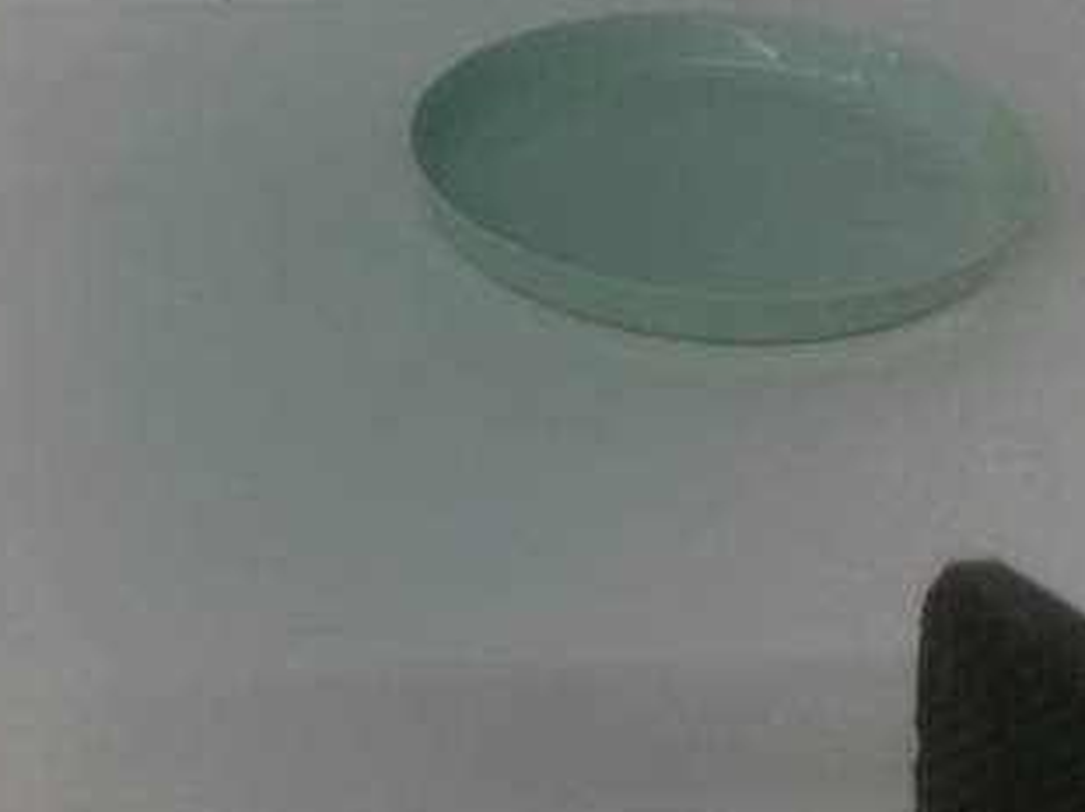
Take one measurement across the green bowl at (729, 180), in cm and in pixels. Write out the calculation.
Physical size ≈ 18.3 cm
Edge pixels: (428, 178), (1041, 178)
Size in the image = 1041 − 428 = 613 px
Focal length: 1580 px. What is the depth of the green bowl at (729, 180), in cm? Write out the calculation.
Depth = focal length × physical size ÷ size in the image = 1580 × 18.3 ÷ 613 = 47.2 cm
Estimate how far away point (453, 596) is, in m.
0.342
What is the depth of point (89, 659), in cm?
32.7
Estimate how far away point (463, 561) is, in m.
0.352
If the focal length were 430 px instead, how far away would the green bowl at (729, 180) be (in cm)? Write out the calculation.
Depth = focal length × physical size ÷ size in the image = 430 × 18.3 ÷ 613 = 12.8 cm
